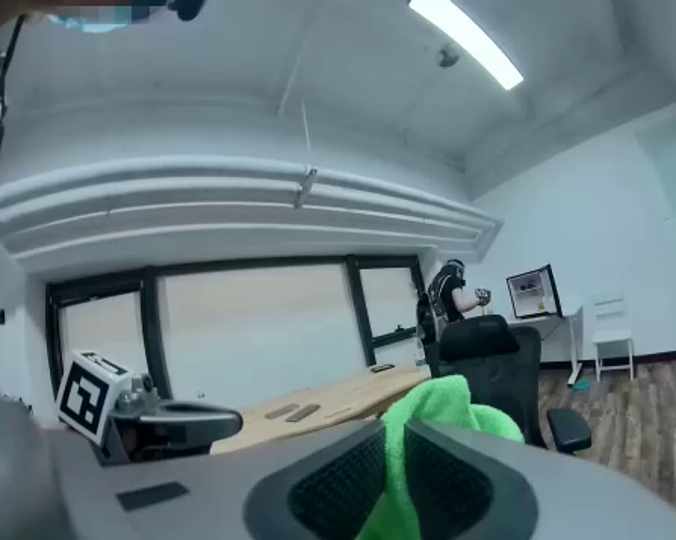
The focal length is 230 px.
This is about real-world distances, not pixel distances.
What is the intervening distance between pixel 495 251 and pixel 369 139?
2.125 m

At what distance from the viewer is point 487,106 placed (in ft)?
6.954

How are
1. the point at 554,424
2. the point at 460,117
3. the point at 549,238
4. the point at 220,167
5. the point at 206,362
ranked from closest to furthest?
the point at 554,424, the point at 220,167, the point at 206,362, the point at 549,238, the point at 460,117

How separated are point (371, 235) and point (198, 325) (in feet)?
5.288

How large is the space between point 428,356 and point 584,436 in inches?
30.63

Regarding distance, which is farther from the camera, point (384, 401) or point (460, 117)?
point (460, 117)

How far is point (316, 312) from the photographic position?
1995 millimetres

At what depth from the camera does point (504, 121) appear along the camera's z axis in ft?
7.525

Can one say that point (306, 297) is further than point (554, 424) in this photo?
Yes

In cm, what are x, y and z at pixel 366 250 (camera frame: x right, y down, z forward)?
(27.7, -19.8, 225.7)

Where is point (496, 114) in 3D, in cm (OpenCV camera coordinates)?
(182.3, -207.7, 219.7)

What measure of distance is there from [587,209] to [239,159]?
121.34 inches

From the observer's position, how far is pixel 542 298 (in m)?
1.696

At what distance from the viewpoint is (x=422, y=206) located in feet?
6.625

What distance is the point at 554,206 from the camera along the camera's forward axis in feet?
6.082

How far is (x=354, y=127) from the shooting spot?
95.40 inches

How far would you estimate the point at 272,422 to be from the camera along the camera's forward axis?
895mm

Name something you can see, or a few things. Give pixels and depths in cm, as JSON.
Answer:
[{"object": "chair", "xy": [495, 360], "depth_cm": 72.9}]
